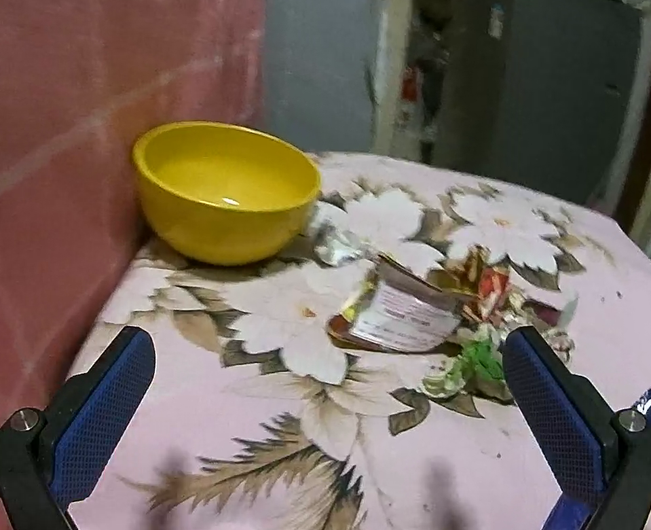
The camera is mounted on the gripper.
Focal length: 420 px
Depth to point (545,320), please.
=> 22.7 centimeters
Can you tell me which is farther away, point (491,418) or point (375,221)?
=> Point (375,221)
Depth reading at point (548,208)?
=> 36.9 centimeters
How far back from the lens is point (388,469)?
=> 16.5 centimeters
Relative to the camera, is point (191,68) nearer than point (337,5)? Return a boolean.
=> True
